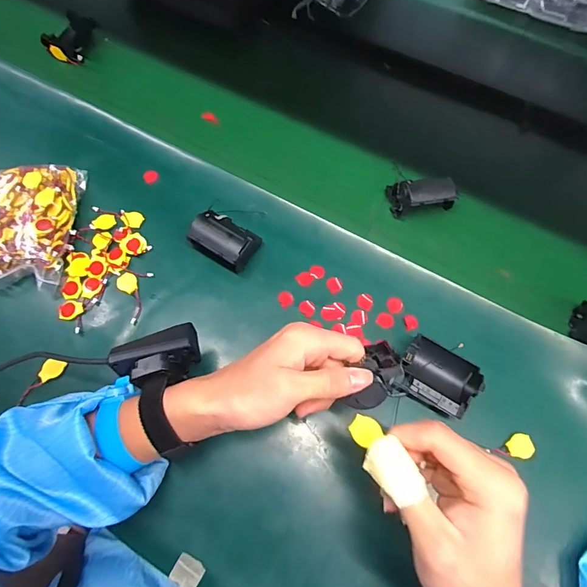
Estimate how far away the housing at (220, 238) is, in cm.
42.8
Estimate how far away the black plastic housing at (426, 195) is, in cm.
47.5
